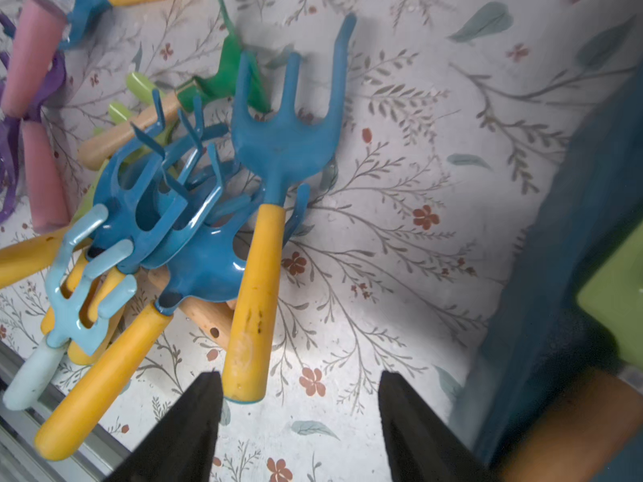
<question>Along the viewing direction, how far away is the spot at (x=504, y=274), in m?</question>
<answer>Approximately 0.163 m</answer>
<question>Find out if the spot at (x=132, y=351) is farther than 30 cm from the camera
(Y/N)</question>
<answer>N</answer>
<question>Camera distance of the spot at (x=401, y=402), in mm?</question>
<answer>Approximately 84 mm</answer>
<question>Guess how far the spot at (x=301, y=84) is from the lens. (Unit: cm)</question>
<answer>Approximately 19.4 cm</answer>
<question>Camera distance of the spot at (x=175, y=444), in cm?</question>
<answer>Approximately 6.4 cm</answer>
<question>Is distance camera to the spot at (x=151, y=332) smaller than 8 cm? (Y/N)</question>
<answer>N</answer>
